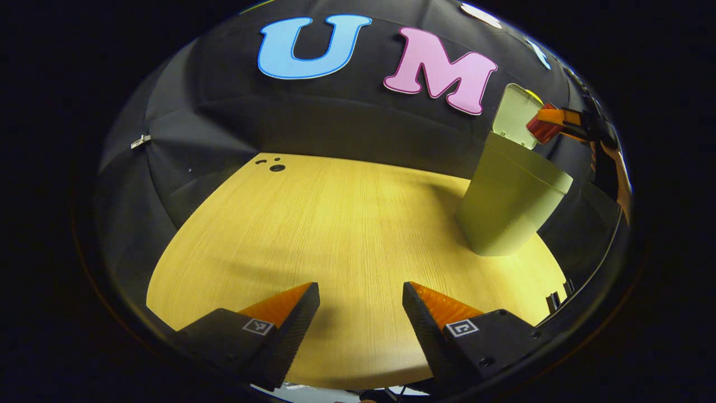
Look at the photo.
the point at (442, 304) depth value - 3.8 inches
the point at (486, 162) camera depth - 13.0 inches
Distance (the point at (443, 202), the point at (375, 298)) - 15.9 inches
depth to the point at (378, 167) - 25.6 inches
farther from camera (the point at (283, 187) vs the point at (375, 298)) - the point at (283, 187)
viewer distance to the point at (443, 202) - 20.4 inches
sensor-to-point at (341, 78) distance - 15.6 inches
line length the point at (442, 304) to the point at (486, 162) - 15.3 inches
